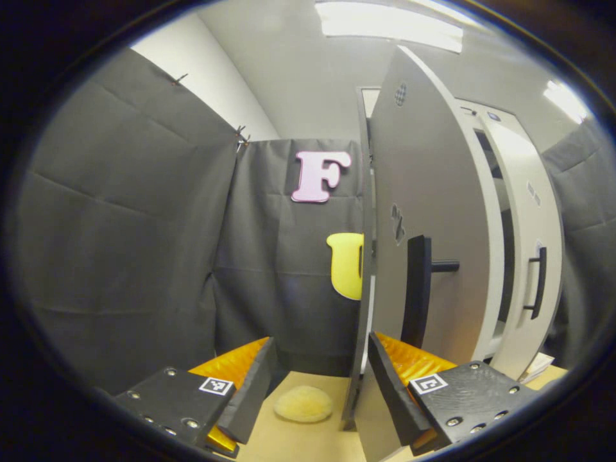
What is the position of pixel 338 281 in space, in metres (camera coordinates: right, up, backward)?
(0.123, -0.234, -0.807)

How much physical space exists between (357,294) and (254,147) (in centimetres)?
106.9

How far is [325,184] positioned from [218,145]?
0.63m

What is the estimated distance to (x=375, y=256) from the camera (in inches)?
13.29

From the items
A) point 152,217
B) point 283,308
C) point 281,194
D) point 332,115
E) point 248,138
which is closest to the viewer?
point 152,217

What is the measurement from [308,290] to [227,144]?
0.99 meters

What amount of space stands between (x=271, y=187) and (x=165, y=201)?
1.720 feet

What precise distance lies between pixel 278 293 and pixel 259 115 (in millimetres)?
2393

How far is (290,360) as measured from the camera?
77.5 cm

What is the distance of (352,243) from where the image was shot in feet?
2.73

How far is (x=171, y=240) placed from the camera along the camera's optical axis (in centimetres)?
66.7

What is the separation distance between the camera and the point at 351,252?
0.82 m

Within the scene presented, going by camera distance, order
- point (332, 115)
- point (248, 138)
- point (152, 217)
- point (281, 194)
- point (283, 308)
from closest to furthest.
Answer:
point (152, 217) → point (283, 308) → point (281, 194) → point (248, 138) → point (332, 115)

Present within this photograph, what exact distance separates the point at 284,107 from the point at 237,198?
6.441ft

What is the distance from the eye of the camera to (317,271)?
842 millimetres

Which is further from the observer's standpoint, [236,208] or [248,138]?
[248,138]

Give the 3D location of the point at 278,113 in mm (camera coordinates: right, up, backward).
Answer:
(-409, 1751, -2283)

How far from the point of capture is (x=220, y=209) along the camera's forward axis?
953mm

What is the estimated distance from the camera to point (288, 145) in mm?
1098

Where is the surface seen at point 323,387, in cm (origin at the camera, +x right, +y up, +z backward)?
(5.4, -78.1, -64.7)

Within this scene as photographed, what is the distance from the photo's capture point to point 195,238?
788 mm

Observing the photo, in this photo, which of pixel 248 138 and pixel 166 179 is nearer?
pixel 166 179
